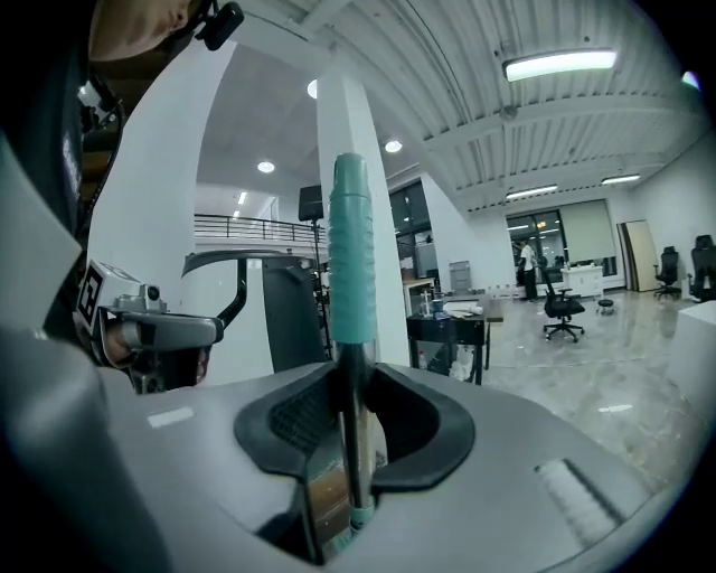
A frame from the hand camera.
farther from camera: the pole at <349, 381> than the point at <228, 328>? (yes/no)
no

